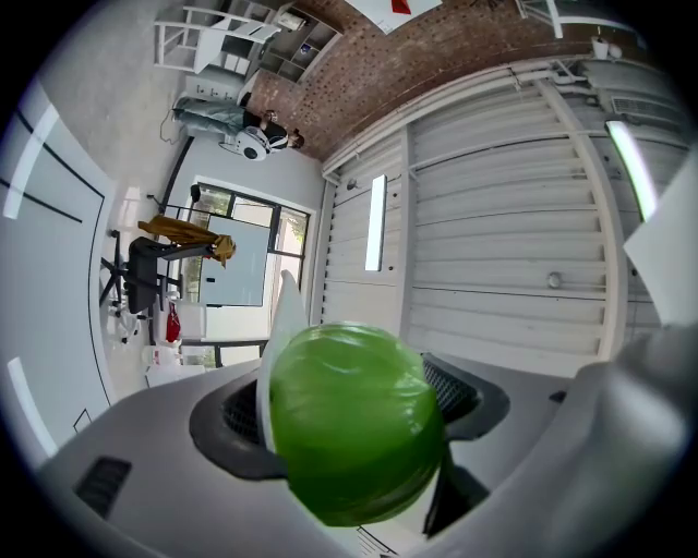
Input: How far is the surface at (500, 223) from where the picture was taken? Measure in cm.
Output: 115.5 centimetres or so.
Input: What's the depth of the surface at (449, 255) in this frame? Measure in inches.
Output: 59.7 inches.
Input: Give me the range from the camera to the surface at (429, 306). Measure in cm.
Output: Estimated at 163.7 centimetres.
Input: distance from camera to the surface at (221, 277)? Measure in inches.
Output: The camera is 73.1 inches from the surface at (221, 277).
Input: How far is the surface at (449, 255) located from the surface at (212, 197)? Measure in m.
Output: I get 3.599 metres.
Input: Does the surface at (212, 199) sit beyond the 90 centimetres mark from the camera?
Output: yes
